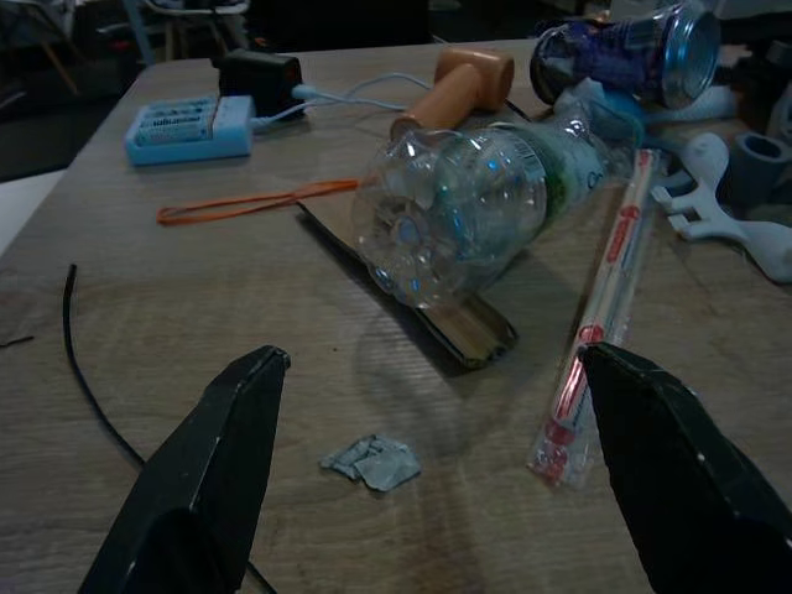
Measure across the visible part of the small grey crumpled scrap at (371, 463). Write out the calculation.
Physical span ≈ 2.0 cm
Opposite edges: (363, 483), (384, 436)
Apparent span = √((384 − 363)² + (483 − 436)²) = 51 px
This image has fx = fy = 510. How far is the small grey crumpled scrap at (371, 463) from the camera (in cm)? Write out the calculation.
Distance = focal length × physical span / apparent span = 510 × 2.0 / 51 = 20.0 cm
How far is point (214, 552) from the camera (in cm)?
6.9
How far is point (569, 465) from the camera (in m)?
0.18
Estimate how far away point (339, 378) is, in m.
0.21
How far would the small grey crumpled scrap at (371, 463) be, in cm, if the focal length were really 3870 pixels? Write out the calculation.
Distance = focal length × physical span / apparent span = 3870 × 2.0 / 51 = 151.8 cm
